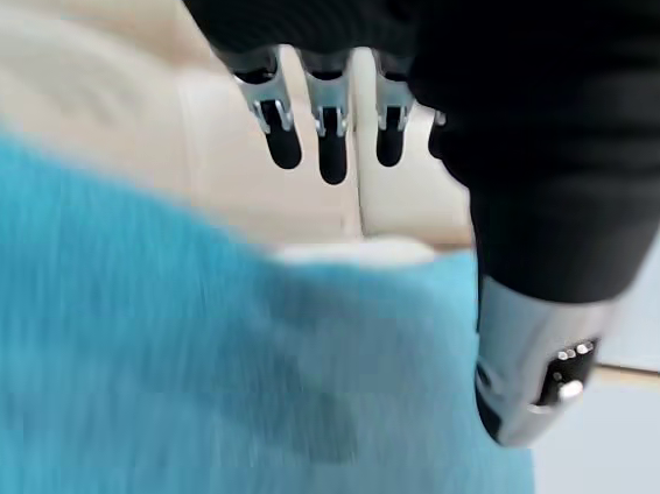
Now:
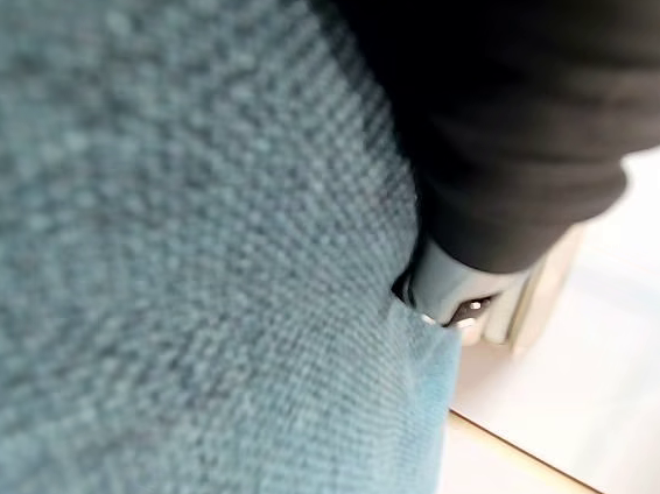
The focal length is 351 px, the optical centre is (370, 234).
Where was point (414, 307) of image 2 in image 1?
on the gripper
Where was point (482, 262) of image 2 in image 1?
on the gripper
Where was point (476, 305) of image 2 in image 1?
on the gripper
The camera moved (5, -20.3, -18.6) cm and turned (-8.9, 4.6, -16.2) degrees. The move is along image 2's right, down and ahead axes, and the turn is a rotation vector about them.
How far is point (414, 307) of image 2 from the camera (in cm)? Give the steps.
Same point in image 1: it moves with the camera, so can't triangulate
Depth by eye ≈ 10.4 cm
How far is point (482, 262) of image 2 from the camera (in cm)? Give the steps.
Same point in image 1: it moves with the camera, so can't triangulate
Depth by eye ≈ 8.6 cm
